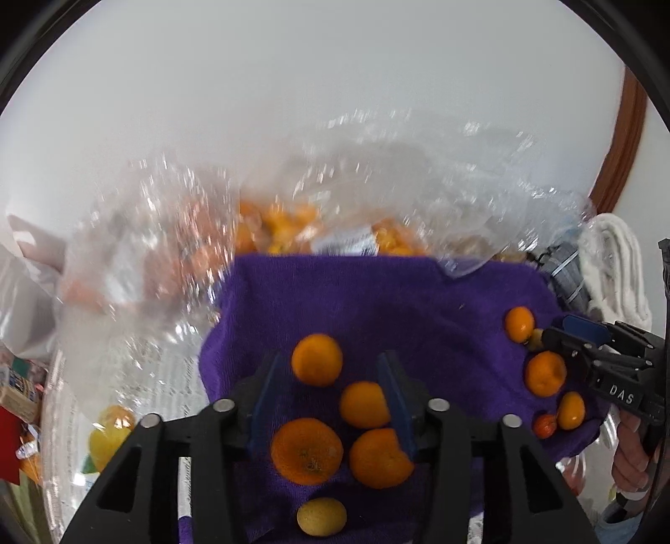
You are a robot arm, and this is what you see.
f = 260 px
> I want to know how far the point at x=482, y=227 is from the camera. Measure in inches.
about 9.2 inches
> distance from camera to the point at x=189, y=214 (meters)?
about 0.182 meters
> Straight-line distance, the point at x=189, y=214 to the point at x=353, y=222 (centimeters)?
about 14.3 centimeters
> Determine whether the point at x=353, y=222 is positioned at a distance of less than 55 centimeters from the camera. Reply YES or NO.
YES
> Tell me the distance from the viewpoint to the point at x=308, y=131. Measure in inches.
about 8.6 inches
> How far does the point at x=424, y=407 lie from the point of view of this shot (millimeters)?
about 75 millimeters
